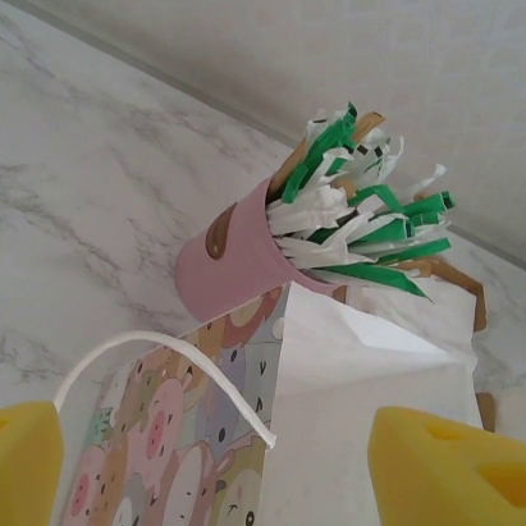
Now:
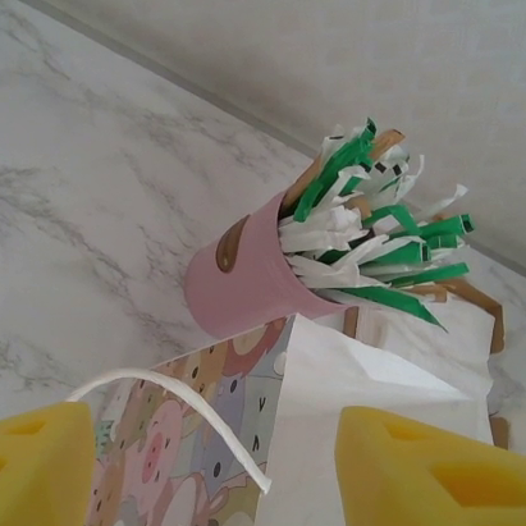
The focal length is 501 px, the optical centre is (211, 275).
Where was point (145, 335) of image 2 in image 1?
[138, 325]
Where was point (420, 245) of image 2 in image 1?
[404, 221]
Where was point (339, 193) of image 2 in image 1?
[325, 174]
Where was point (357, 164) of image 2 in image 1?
[340, 146]
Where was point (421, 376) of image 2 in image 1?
[411, 340]
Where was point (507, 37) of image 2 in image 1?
[477, 24]
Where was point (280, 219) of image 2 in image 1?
[268, 203]
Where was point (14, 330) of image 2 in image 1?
[9, 324]
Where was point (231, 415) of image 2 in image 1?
[232, 383]
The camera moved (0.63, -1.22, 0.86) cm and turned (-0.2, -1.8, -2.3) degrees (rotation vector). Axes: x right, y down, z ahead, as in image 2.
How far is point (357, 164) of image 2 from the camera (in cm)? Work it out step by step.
Same point in image 1: (340, 146)
Lens distortion: small
Corrected for the turn = (340, 146) rotated by (0.2, 1.8, 2.3) degrees = (362, 149)
Parallax in y = 149 - 164 = -15 px
Pixels from centre = 149 - 275 = -126 px
Depth = (focal length * move down - pixels from centre * move ahead) / parallax = (501 * (-1.22) - (-126) * 0.86) / (-15) = (-611.22 - (-108.36)) / (-15) = -502.86 / (-15) = 33.5 cm
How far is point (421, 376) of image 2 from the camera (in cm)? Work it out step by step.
Same point in image 1: (411, 340)
Lens distortion: small
Corrected for the turn = (411, 340) rotated by (0.2, 1.8, 2.3) degrees = (427, 347)
Parallax in y = 347 - 376 = -29 px
Pixels from centre = 347 - 275 = 72 px
Depth = (focal length * move down - pixels from centre * move ahead) / parallax = (501 * (-1.22) - 72 * 0.86) / (-29) = (-611.22 - 61.92) / (-29) = -673.14 / (-29) = 23.2 cm
